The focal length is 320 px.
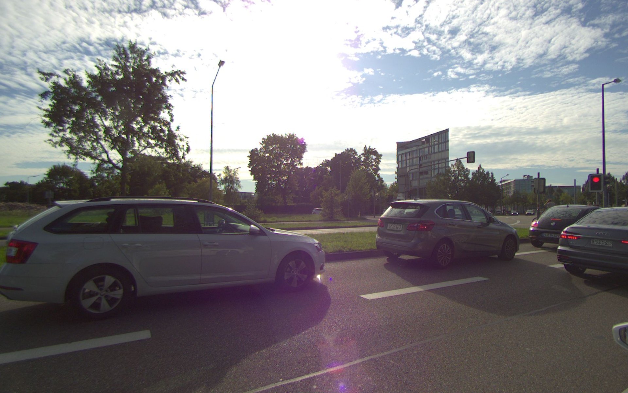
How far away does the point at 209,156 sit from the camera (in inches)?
861

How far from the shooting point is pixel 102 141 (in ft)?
63.8

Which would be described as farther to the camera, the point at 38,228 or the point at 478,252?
the point at 478,252

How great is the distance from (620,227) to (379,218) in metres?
4.55

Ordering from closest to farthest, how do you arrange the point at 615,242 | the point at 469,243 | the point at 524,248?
the point at 615,242, the point at 469,243, the point at 524,248

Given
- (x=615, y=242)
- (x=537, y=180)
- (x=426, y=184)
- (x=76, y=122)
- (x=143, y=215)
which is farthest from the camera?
(x=426, y=184)

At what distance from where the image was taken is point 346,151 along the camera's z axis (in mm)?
77745

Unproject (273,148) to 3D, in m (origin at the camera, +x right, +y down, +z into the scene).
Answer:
(-10.47, -11.68, 78.41)

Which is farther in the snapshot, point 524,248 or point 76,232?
point 524,248

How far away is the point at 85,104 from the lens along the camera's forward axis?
17525mm

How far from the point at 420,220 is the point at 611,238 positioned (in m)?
3.41

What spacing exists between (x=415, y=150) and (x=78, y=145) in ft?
122

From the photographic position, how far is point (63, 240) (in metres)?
3.79

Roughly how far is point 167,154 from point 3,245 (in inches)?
756

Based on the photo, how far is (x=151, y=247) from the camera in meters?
4.21

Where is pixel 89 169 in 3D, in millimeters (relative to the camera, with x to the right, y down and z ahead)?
(-14703, -1832, 20872)

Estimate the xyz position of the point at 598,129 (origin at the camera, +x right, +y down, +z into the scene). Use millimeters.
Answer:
(19551, -4637, 22353)

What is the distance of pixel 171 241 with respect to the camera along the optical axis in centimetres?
434

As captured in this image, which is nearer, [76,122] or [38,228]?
[38,228]

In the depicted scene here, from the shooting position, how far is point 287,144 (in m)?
77.9

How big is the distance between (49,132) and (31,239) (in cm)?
2000

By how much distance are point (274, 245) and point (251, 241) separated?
41cm

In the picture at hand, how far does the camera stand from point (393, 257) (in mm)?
8488
